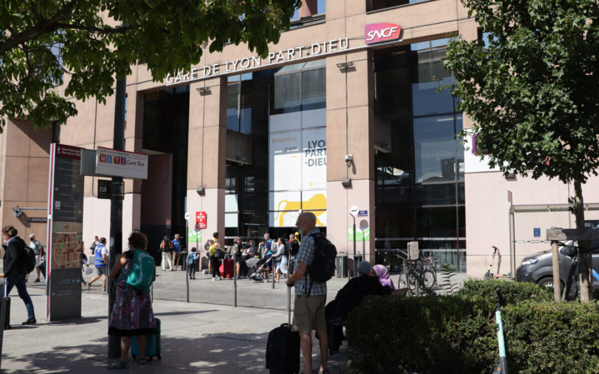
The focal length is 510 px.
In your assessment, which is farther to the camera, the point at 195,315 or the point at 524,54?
the point at 195,315

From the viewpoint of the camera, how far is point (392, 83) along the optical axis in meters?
24.3

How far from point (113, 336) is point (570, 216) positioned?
13867 mm

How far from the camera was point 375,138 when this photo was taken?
2327cm

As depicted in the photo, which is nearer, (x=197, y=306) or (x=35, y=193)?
(x=197, y=306)

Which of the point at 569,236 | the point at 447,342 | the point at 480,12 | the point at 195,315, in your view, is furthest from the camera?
the point at 195,315

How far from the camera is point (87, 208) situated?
29.6 m

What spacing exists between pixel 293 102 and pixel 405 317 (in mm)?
21834

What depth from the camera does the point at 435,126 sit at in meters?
23.2

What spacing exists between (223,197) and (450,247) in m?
11.0

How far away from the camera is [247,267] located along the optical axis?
21.7m

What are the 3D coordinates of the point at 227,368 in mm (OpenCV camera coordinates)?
(-903, 2262, 6324)

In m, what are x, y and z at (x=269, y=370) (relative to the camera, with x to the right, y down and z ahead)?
(-0.36, 2.18, 6.01)

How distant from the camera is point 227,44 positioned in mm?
25141

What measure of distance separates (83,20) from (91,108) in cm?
2238

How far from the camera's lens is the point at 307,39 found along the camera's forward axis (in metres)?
23.2

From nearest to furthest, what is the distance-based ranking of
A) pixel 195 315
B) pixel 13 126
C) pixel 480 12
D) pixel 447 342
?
pixel 447 342 → pixel 480 12 → pixel 195 315 → pixel 13 126

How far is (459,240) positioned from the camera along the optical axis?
72.5ft

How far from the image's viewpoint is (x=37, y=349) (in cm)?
743

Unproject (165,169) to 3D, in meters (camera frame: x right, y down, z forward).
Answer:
(-8.27, -1.06, 31.31)

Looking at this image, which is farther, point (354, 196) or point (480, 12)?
point (354, 196)

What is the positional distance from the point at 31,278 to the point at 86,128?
12041 millimetres

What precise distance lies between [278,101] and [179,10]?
71.7ft
